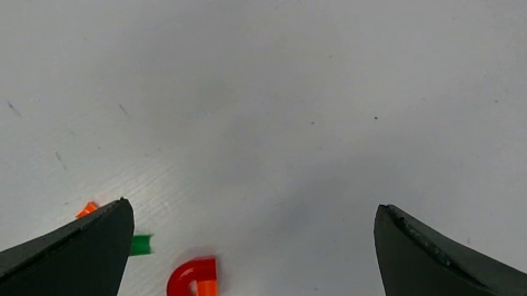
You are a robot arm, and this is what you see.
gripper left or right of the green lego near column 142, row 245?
right

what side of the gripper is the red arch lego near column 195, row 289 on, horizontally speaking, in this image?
left

